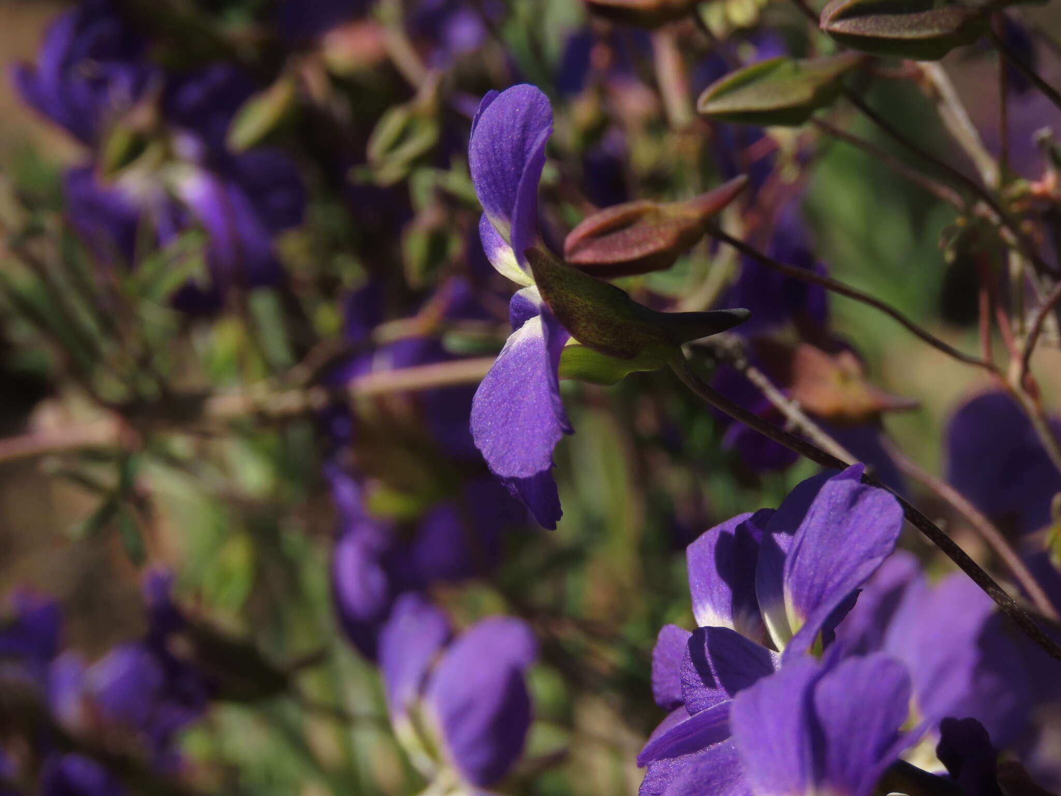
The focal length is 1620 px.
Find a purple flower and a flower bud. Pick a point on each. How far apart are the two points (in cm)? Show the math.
Purple flower: at (538, 333), depth ≈ 8.4 cm
Flower bud: at (644, 232), depth ≈ 8.5 cm
Gap in the image plane ≈ 0.8 cm
Depth gap = 8.5 - 8.4 = 0.1 cm
Straight-line distance = √(gap in the image plane² + depth gap²) = √(0.8² + 0.1²) = 0.8 cm
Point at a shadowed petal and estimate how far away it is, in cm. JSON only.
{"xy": [524, 412], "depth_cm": 8.0}
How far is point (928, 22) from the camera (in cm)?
8.4
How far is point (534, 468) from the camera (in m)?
0.08
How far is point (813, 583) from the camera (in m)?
0.08
